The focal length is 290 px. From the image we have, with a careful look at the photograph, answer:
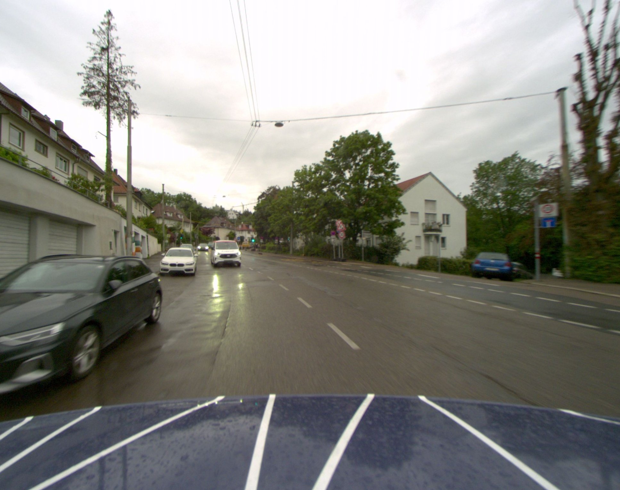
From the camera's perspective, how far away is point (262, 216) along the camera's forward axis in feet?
196

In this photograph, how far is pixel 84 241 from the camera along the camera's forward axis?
11.9 meters

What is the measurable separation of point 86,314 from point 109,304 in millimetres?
445

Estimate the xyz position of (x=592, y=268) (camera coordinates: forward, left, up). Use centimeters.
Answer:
(1338, -1124, -95)

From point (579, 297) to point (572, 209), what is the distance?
6.59 m

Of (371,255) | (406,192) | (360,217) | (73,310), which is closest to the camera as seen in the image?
(73,310)

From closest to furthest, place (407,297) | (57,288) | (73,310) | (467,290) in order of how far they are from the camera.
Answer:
1. (73,310)
2. (57,288)
3. (407,297)
4. (467,290)

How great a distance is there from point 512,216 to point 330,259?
25296 millimetres

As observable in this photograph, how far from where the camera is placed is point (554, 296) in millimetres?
10356

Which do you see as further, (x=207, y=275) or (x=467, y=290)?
(x=207, y=275)

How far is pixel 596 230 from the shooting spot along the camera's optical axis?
13.6m

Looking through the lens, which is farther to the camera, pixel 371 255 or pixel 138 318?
pixel 371 255

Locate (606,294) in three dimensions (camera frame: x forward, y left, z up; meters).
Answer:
(10.79, -9.46, -1.63)

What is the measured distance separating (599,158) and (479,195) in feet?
112

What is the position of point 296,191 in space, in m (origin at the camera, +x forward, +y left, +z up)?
(38.92, 2.15, 7.10)

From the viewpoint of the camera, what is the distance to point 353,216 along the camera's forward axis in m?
26.7

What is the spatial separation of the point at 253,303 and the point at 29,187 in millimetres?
7771

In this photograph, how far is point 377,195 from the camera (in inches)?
1012

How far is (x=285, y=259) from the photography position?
31.4 metres

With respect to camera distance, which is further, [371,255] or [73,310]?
[371,255]

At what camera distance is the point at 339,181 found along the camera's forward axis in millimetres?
27767

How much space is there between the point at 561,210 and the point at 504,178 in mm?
25696

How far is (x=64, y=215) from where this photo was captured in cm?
964
